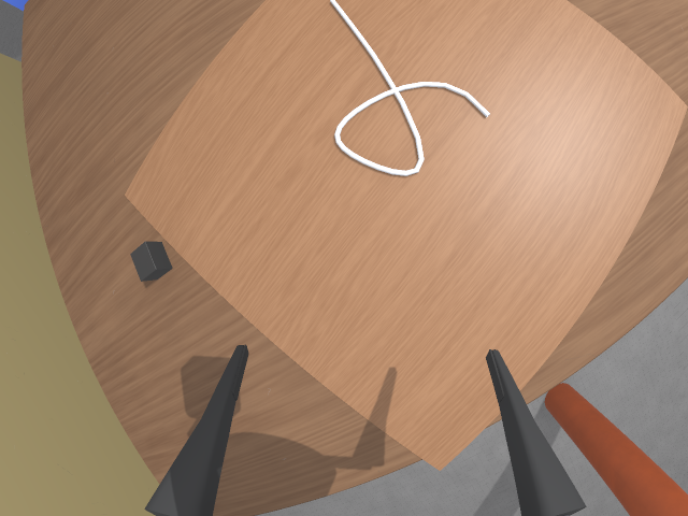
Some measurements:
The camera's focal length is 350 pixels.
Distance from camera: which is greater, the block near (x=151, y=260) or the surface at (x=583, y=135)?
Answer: the block near (x=151, y=260)
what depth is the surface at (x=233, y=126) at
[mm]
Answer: approximately 251 millimeters
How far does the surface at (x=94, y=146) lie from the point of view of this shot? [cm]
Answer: approximately 28.5 centimeters
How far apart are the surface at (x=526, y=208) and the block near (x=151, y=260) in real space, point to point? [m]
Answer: approximately 0.276 meters
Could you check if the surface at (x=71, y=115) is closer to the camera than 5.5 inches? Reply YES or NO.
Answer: NO
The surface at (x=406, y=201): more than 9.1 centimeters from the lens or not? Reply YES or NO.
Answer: YES
